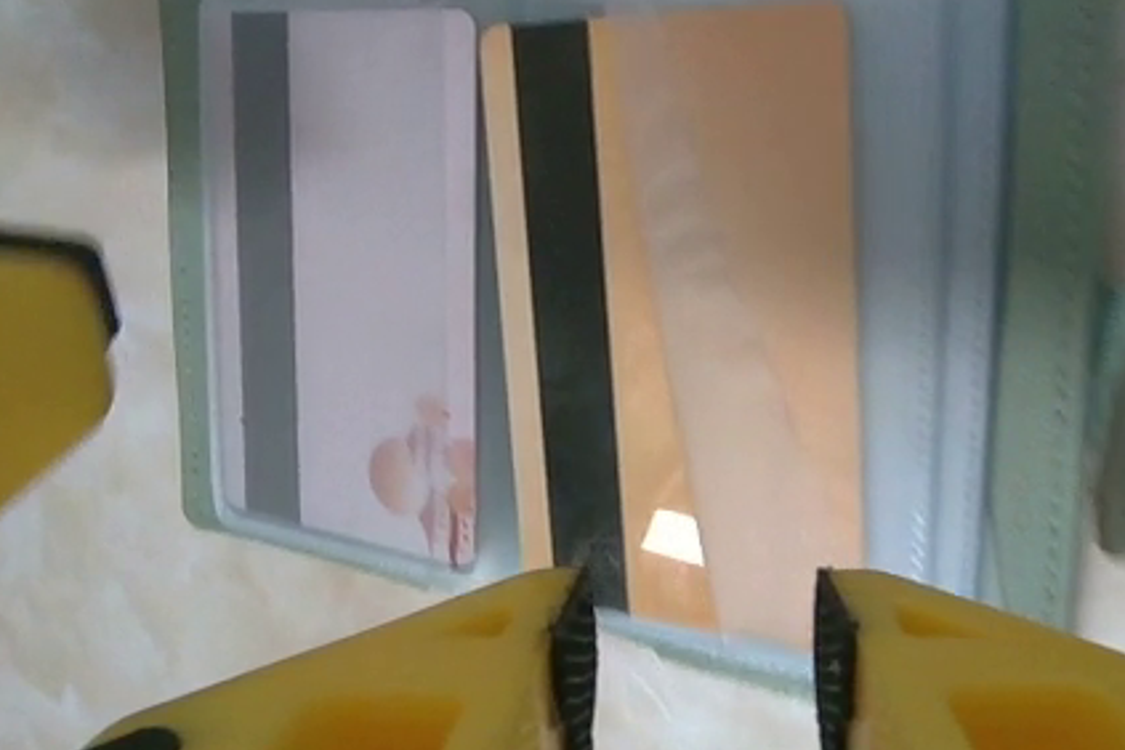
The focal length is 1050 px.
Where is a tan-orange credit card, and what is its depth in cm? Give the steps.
Pixel: (674, 147)
Endpoints: (662, 14), (693, 625)
Size in the image = √((693 − 662)² + (625 − 14)²) = 612 px
Physical size ≈ 8.8 cm
Depth = focal length × physical size / size in the image = 1050 × 8.8 / 612 = 15.1 cm
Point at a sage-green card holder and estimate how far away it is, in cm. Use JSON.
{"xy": [1027, 386], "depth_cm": 12.7}
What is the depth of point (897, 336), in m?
0.132
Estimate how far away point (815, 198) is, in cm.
13.6
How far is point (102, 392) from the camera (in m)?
0.095
